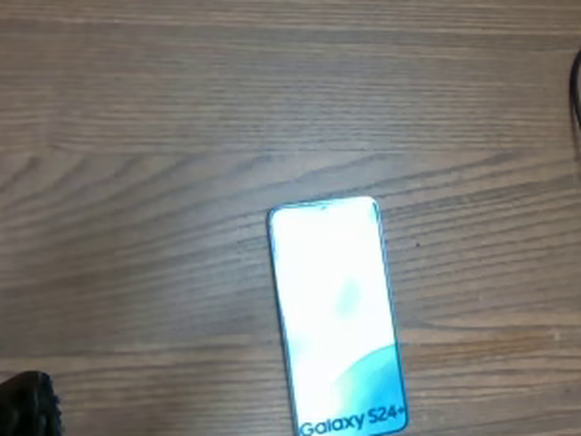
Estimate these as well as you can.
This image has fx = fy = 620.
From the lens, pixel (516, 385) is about 43 centimetres away.
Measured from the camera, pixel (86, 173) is 41 centimetres away.
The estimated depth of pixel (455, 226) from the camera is 44 centimetres.
